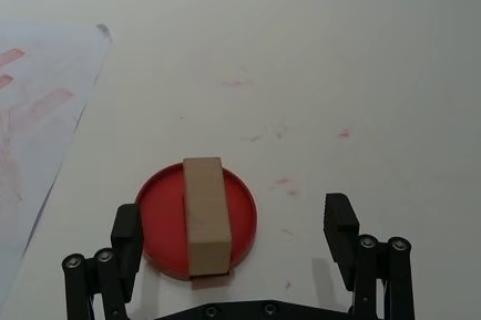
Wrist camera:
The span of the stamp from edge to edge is 1.9 centimeters.
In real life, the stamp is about 5.6 centimeters long.
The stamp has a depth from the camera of 19.7 centimeters.
